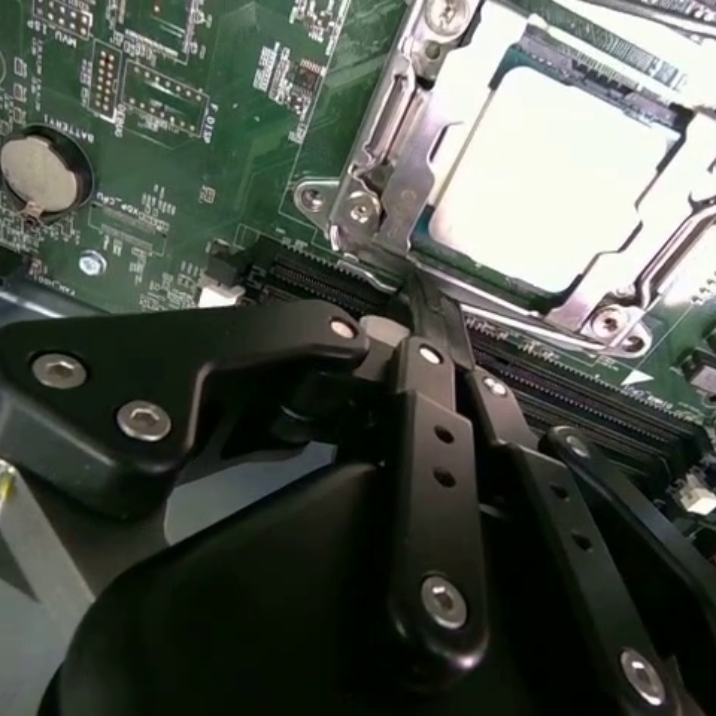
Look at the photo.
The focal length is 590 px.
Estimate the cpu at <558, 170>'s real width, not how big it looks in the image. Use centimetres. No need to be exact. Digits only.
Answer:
4
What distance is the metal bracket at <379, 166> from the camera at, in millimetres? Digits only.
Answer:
138
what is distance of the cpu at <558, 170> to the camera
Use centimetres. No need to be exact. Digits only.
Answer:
13
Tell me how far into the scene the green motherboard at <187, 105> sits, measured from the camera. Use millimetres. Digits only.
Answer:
140
